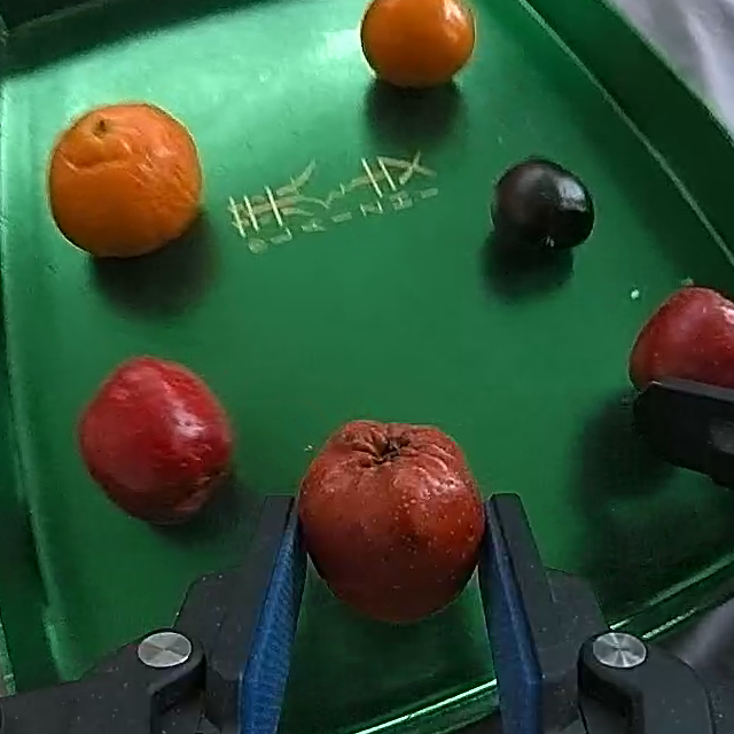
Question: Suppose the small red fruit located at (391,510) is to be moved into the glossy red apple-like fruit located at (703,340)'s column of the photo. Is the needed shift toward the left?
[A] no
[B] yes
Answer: A

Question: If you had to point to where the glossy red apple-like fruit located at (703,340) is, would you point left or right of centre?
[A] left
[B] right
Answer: B

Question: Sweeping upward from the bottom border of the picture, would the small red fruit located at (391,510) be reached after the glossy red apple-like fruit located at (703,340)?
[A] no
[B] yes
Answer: A

